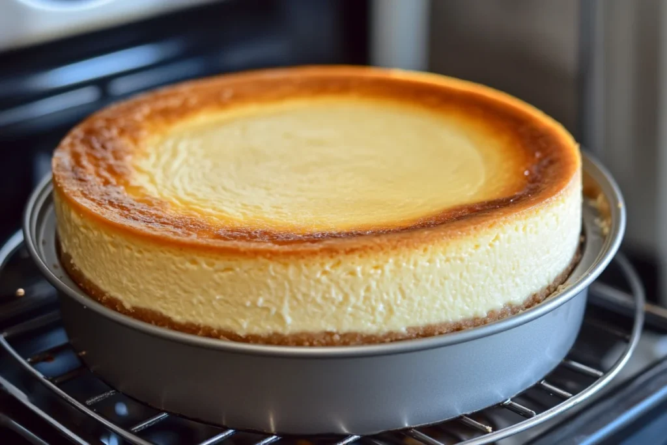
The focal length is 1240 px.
Please tell me how long the baked cheesecake at (321, 206) is. Answer in inches. 9.2 inches
What's the distance from my viewpoint to the baked cheesecake at (321, 206)? Answer in inches. 21.9 inches
If you stretched a string from the baked cheesecake at (321, 206) straight to the silver baking pan at (327, 371), how long would it be? Answer in inches. 3.5 inches
